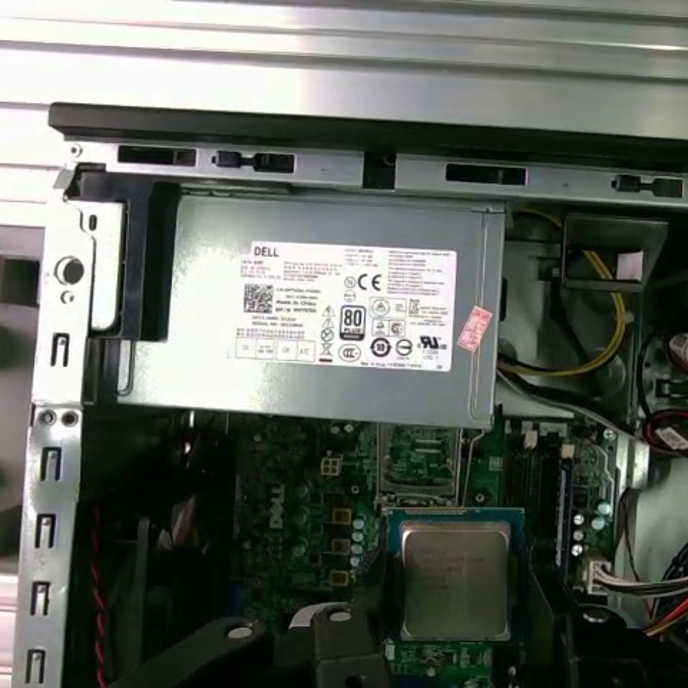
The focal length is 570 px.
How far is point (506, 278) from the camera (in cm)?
35.0
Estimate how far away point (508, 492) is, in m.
0.34
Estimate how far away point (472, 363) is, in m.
0.20
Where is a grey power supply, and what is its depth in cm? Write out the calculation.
Pixel: (320, 304)
Edge pixels: (171, 293), (496, 316)
Apparent size = sqrt((496 - 171)^2 + (316 - 293)^2) = 326 px
Real size ≈ 11.6 cm
Distance = focal length * real size / apparent size = 570 * 11.6 / 326 = 20.3 cm
